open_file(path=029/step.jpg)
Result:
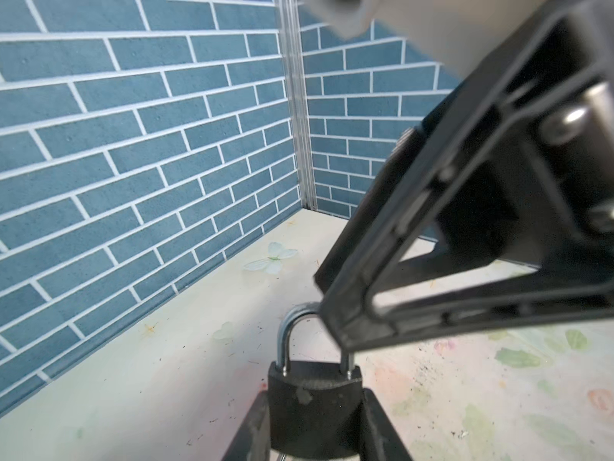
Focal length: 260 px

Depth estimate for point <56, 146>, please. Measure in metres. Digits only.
0.360
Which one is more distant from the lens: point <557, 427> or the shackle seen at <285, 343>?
point <557, 427>
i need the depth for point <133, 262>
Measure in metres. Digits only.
0.459
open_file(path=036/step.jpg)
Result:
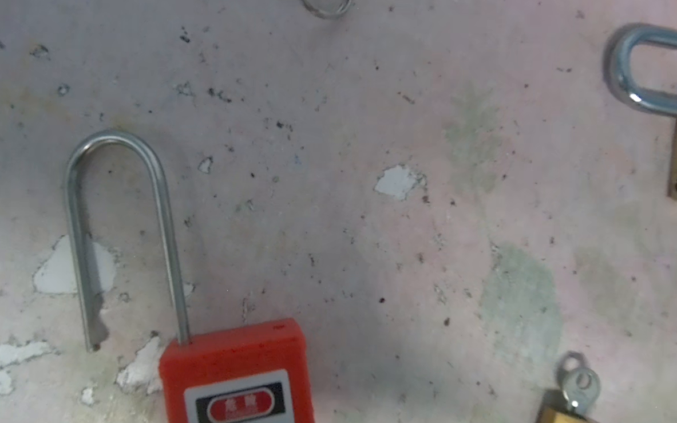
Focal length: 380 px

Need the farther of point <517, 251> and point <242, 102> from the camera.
point <517, 251>
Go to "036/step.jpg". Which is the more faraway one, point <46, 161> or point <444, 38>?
point <444, 38>
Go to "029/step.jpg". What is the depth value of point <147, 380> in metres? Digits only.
0.356
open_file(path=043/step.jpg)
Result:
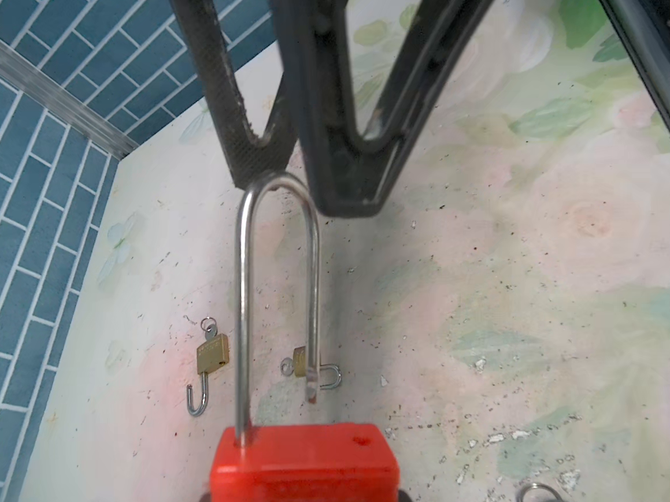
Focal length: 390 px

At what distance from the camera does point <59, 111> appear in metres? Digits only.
0.684
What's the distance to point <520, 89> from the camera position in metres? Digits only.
0.310
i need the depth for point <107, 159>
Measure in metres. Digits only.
0.749
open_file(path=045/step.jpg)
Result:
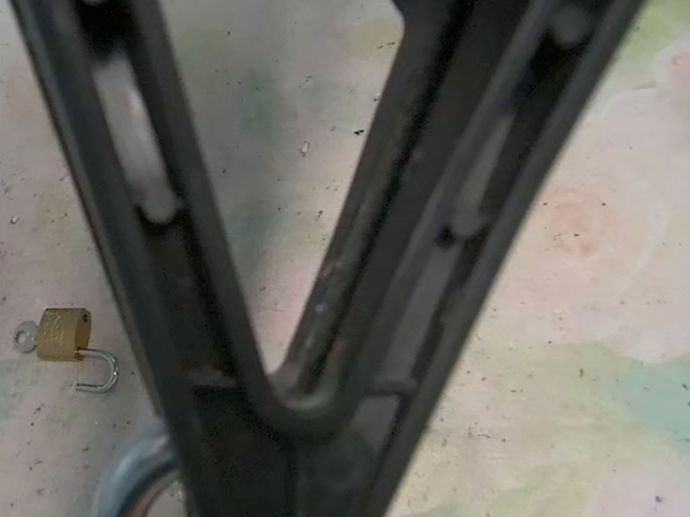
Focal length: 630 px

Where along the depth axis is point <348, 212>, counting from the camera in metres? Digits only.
0.071
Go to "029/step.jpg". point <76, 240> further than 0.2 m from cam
Yes
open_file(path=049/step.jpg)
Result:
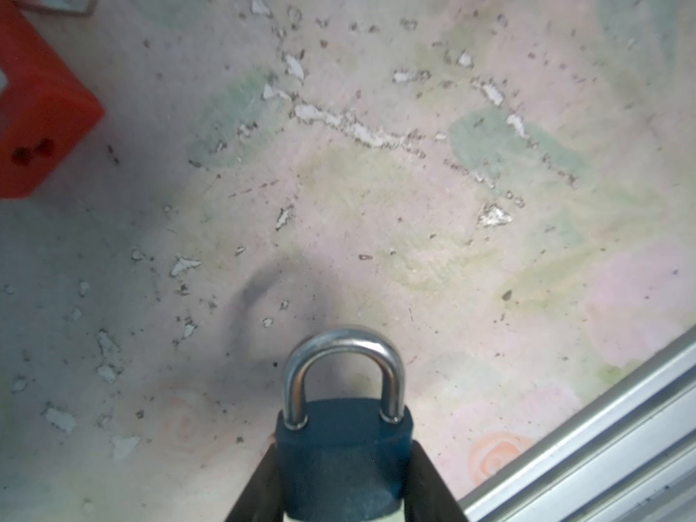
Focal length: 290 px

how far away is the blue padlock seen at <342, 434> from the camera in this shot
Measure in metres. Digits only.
0.073
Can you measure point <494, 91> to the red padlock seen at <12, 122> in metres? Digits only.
0.130
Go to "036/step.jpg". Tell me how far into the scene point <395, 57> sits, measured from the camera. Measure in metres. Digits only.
0.132
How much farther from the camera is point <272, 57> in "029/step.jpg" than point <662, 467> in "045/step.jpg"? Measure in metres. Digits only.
0.397
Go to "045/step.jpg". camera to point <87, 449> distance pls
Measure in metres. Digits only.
0.234
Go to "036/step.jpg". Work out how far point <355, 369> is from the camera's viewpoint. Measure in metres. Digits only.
0.126
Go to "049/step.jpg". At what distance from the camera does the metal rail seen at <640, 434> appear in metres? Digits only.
0.129
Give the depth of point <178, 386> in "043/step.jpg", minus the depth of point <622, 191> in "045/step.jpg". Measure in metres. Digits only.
0.128
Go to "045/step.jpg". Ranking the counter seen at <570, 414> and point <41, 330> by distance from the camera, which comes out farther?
point <41, 330>
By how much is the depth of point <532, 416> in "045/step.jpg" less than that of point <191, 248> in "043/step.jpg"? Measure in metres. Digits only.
0.253
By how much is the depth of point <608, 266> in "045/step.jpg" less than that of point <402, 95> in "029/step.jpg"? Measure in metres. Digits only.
0.287
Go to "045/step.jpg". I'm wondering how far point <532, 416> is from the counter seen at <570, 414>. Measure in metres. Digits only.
0.011
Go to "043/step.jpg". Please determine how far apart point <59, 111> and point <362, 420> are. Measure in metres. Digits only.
0.753
